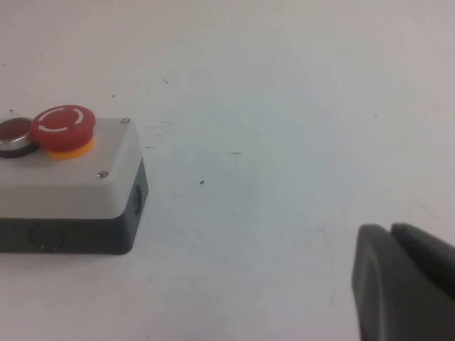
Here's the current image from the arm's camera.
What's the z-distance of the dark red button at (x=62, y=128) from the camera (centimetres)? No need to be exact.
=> around 25 cm
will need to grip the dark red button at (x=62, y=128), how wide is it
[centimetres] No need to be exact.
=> around 4 cm
